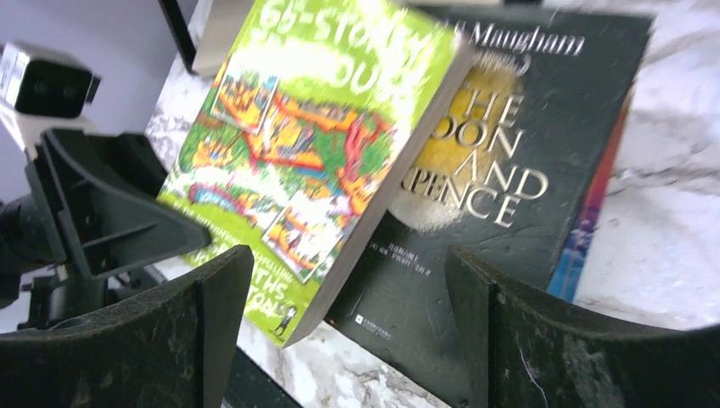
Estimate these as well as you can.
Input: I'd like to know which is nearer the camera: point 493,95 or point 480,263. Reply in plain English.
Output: Of the two, point 493,95 and point 480,263, the one nearest the camera is point 480,263.
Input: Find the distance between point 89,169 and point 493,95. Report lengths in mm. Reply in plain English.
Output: As the crow flies, point 89,169 to point 493,95 is 249 mm.
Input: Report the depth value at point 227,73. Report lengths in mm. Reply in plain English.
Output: The depth of point 227,73 is 224 mm.
